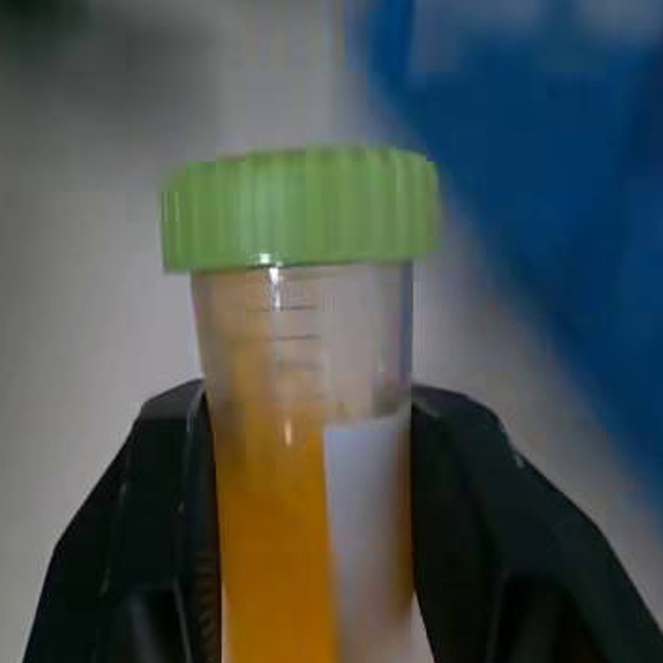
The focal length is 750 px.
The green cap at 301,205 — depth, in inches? 3.0
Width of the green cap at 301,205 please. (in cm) 1.2
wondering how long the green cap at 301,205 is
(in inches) 1.2
